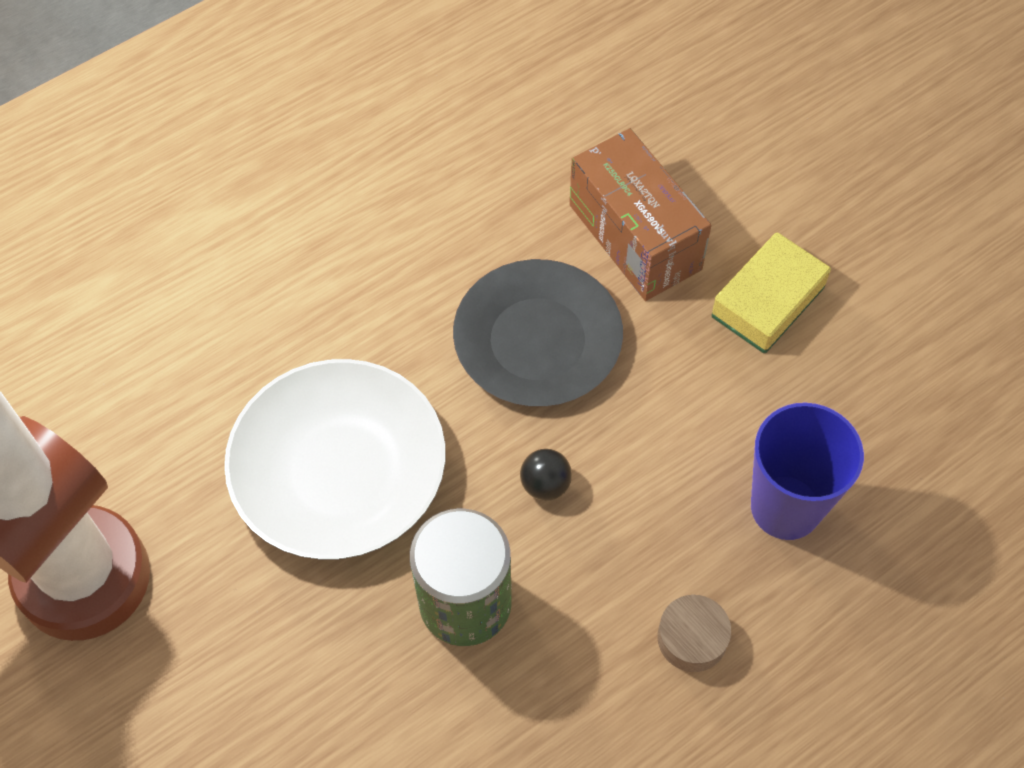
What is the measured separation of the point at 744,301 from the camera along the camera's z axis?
1.221m

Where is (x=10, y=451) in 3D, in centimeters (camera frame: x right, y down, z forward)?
(-32.1, 4.3, 90.2)

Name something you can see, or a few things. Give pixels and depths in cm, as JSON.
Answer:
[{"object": "cylinder", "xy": [694, 633], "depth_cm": 109.1}, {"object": "bowl", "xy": [335, 459], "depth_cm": 118.5}]

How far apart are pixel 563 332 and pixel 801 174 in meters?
0.285

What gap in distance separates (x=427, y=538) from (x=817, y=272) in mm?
438

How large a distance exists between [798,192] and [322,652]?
0.606 meters

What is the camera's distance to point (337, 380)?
1201 millimetres

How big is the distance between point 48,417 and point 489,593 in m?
0.443

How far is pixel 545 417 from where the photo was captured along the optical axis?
47.51 inches

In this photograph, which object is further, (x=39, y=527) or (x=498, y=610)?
(x=498, y=610)

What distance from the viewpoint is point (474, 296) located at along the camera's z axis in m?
1.245

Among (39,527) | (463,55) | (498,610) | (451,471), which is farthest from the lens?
(463,55)

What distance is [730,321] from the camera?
1233 millimetres

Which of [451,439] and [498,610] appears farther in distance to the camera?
[451,439]

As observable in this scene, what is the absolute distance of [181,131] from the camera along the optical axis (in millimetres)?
1355

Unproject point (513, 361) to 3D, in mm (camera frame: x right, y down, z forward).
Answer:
(1, -20, 1228)

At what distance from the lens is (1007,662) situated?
1.103 meters

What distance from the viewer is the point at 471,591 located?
3.339 feet
